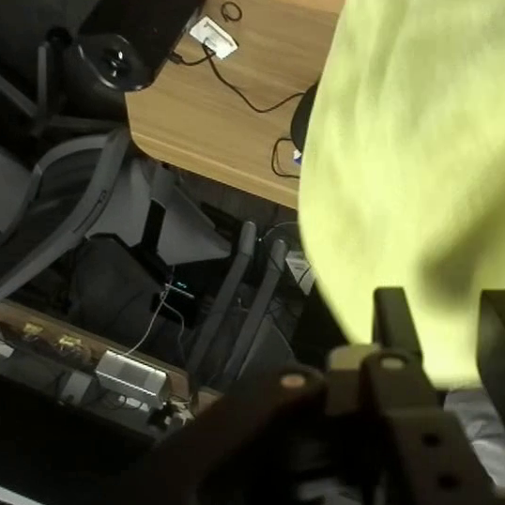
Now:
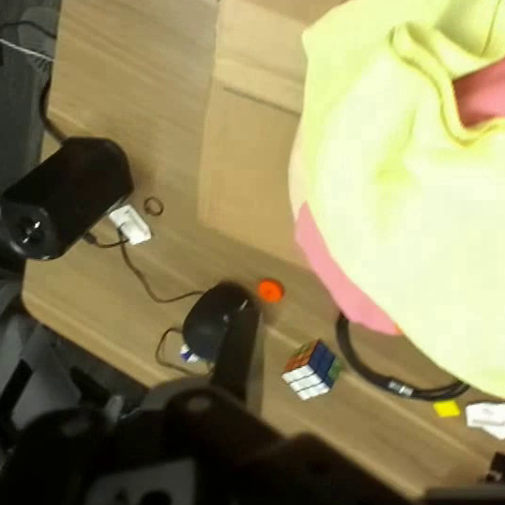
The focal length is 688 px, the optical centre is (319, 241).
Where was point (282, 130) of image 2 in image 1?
out of view
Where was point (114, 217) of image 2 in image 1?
[195, 33]
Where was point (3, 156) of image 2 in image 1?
[78, 8]
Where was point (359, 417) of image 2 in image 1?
hidden
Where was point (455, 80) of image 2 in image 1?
out of view
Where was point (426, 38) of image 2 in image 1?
out of view
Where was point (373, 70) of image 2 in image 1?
out of view
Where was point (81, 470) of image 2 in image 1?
on the gripper
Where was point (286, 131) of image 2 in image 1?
out of view
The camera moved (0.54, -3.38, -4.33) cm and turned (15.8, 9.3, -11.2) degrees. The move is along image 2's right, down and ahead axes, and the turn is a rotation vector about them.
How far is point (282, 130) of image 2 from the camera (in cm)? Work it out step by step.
In image 1: out of view, so can't triangulate
Estimated depth ~ 54.3 cm
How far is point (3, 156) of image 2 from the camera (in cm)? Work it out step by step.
In image 1: (78, 8)
Lens distortion: small
Without the rotation = (78, 8) rotated by (-15.8, -9.3, 11.2) degrees = (-2, 144)
Disparity in y = 144 - 156 = -12 px
Pixels from centre = 144 - 241 = -97 px
Depth = (focal length * move down - pixels from centre * move ahead) / disparity = (688 * (-3.38) - (-97) * (-4.33)) / (-12) = (-2325.44 - 420.01) / (-12) = -2745.45 / (-12) = 228.8 cm
